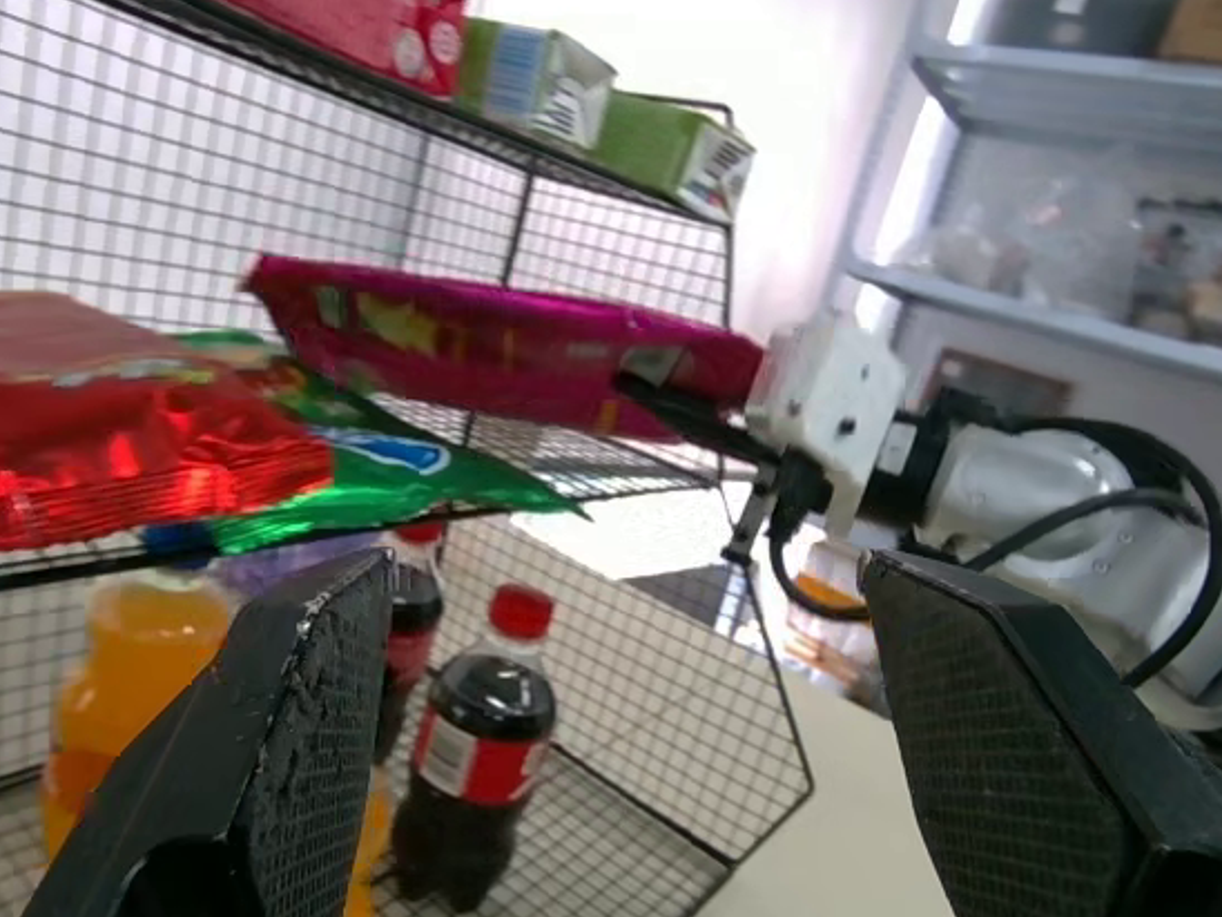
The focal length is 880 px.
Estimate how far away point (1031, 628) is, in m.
0.074
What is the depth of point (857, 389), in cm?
31.0
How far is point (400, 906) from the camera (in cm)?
39.8
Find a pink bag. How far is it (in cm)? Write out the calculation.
Position in the image: (500, 351)
Opposite edges: (488, 410), (508, 291)
Apparent span = √((508 - 488)² + (410 - 291)²) = 121 px
Actual span ≈ 5.0 cm
Depth = focal length × actual span / apparent span = 880 × 5.0 / 121 = 36.4 cm
